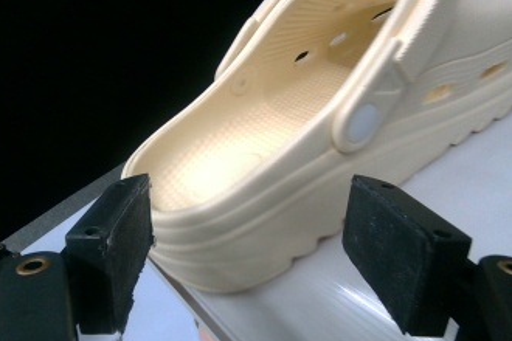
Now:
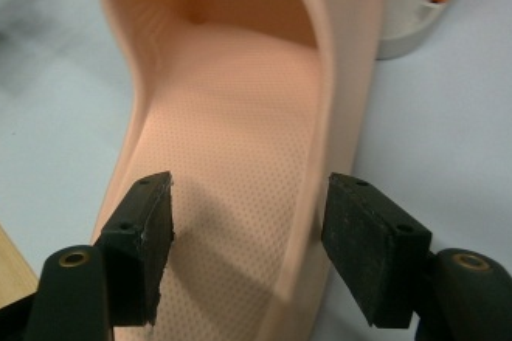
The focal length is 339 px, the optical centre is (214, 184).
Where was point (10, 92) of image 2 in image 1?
out of view
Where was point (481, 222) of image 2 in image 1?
out of view
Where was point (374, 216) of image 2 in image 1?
on the gripper
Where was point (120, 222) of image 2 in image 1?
on the gripper
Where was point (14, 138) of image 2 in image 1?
out of view
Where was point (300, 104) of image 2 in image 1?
out of view
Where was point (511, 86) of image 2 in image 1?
out of view
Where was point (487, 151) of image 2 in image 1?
out of view
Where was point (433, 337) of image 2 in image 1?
on the gripper
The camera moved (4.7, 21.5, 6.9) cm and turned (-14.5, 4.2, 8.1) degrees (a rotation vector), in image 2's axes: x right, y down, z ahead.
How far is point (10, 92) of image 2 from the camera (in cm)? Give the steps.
Match in image 1: out of view, so can't triangulate
Depth ≈ 25.2 cm
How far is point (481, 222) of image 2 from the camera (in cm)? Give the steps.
Match in image 1: out of view, so can't triangulate
Depth ≈ 12.0 cm
